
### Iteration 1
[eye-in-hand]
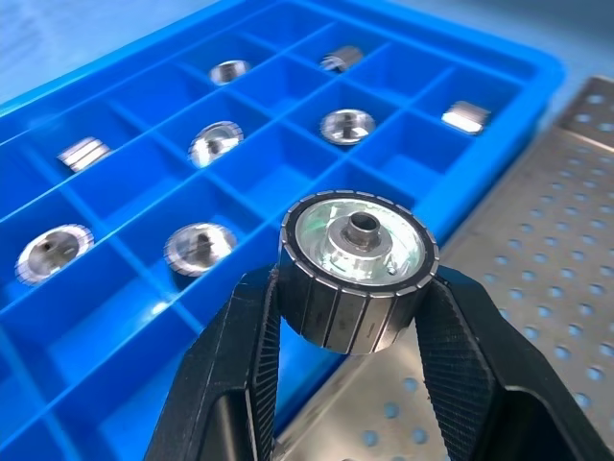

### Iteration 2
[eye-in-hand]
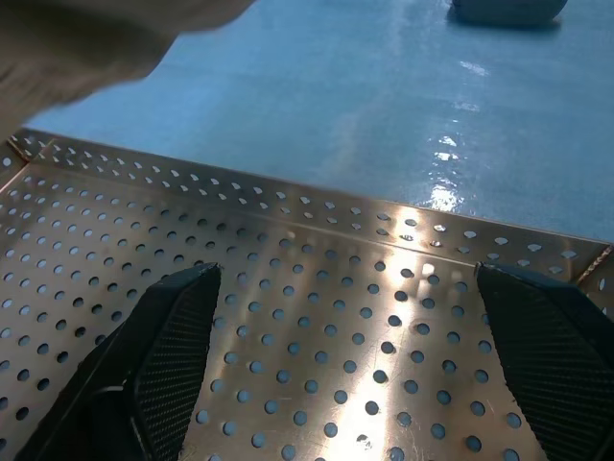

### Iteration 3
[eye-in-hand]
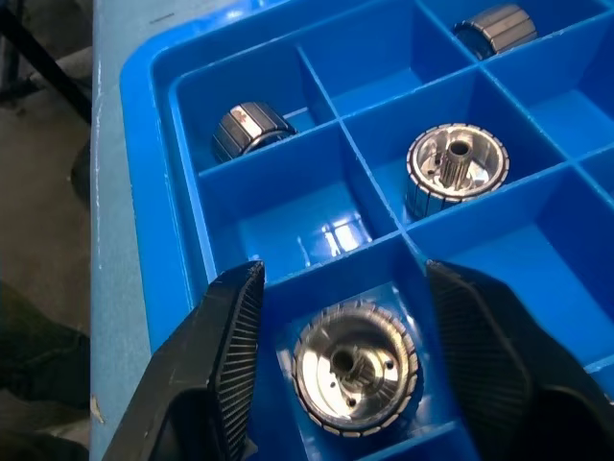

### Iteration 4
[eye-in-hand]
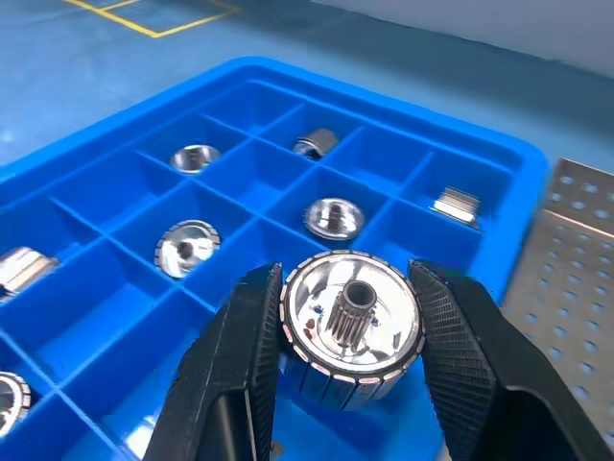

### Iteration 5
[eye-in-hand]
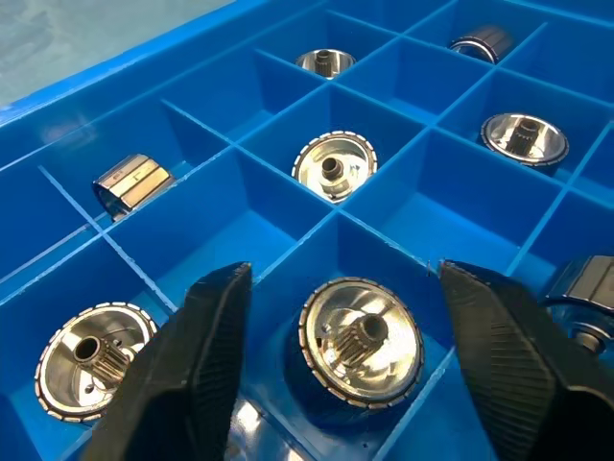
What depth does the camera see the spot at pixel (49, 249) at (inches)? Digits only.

6.2

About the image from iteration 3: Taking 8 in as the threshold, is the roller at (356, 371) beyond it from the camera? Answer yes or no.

no

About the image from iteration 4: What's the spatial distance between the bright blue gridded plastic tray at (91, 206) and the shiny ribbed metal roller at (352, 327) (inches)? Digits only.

7.7

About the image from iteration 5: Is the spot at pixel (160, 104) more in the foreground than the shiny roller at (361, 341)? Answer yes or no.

no

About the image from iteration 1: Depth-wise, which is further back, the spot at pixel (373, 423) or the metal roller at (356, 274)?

spot at pixel (373, 423)

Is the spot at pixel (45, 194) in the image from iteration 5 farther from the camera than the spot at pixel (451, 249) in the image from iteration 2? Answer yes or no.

no

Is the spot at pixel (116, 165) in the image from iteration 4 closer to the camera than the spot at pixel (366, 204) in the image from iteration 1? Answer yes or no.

no

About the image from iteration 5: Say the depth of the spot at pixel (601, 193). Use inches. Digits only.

6.5

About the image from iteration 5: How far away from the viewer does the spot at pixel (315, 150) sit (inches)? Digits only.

6.0

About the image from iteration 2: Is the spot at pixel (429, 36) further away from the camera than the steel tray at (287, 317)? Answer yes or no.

yes

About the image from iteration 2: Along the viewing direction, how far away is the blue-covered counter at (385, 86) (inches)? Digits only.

13.8

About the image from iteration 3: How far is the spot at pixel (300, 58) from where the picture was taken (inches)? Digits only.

6.3

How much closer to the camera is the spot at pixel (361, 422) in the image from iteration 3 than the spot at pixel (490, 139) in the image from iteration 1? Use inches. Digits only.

3.6

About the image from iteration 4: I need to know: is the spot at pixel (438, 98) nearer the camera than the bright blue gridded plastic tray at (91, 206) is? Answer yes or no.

no

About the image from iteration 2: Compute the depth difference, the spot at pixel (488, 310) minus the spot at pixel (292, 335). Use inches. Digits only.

-4.7

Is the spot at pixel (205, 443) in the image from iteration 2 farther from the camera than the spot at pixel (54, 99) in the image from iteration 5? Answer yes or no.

yes

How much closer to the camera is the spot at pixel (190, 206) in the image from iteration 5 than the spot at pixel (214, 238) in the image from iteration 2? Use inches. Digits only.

4.6

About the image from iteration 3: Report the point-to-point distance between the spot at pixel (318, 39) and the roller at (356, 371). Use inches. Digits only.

5.2

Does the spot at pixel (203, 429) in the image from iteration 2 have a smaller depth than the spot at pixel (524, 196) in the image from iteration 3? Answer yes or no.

no

